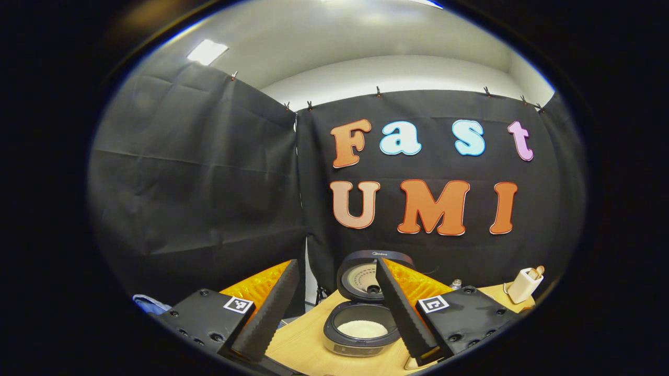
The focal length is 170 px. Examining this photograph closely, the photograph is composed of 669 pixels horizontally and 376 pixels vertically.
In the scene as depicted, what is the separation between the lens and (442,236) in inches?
27.10

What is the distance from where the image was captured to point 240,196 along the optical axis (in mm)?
730

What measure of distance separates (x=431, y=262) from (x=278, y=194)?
984 mm

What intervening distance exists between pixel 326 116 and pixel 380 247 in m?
1.039

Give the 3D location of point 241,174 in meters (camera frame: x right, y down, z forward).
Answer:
(-0.468, -0.095, 0.747)

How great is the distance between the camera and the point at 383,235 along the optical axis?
2.795ft

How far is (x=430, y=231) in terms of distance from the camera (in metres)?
0.721

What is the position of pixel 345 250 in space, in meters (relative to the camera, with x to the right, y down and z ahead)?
(0.067, 0.425, 0.995)

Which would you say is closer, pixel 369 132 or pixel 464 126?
pixel 464 126

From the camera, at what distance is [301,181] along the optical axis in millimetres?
1162

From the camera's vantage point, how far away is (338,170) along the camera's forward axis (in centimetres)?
102.3

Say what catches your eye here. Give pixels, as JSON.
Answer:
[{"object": "white holder", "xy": [524, 284]}, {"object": "rice cooker", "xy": [361, 326]}, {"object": "wooden table", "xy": [301, 344]}]

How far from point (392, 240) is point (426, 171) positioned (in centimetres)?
45.2

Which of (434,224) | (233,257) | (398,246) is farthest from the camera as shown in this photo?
(398,246)

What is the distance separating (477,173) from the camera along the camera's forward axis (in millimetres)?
609

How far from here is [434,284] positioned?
88mm

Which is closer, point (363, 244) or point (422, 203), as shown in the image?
point (422, 203)

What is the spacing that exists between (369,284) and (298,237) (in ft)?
2.349
